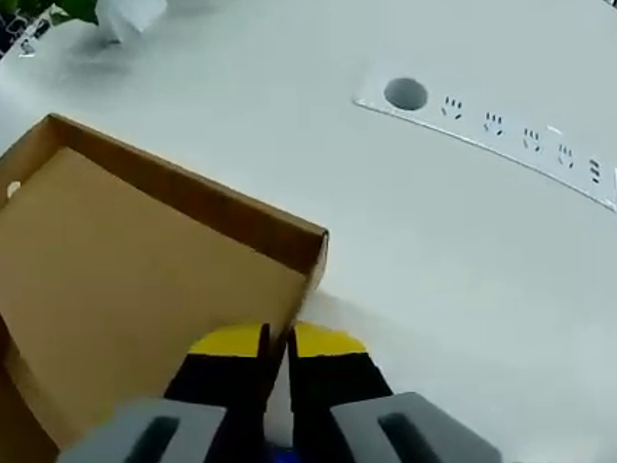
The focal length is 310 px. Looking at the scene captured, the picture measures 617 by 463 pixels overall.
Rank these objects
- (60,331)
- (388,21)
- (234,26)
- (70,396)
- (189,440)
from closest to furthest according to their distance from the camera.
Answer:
(189,440) → (70,396) → (60,331) → (388,21) → (234,26)

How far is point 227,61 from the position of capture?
0.30 metres

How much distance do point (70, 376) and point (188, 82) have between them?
31.5 centimetres

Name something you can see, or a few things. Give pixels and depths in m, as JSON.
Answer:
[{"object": "lid", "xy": [125, 267], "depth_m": 0.163}]

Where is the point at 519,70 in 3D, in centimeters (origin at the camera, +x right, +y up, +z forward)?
(23.9, 16.3, 24.3)

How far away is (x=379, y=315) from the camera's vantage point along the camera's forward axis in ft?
0.65

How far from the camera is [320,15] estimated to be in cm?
30.8

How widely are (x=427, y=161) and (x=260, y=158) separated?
138mm

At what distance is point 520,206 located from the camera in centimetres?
20.3

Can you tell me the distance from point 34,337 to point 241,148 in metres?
0.23

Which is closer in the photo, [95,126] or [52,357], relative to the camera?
[52,357]

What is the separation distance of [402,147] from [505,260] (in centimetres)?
12.2

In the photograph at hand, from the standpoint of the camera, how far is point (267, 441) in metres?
0.18

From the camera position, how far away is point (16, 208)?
0.19 meters

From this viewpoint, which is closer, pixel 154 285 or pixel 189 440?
pixel 189 440

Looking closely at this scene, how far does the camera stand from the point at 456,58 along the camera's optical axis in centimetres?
25.7

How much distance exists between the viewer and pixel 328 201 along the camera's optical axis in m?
0.23

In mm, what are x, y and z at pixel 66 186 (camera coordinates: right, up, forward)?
(-204, 31, 197)
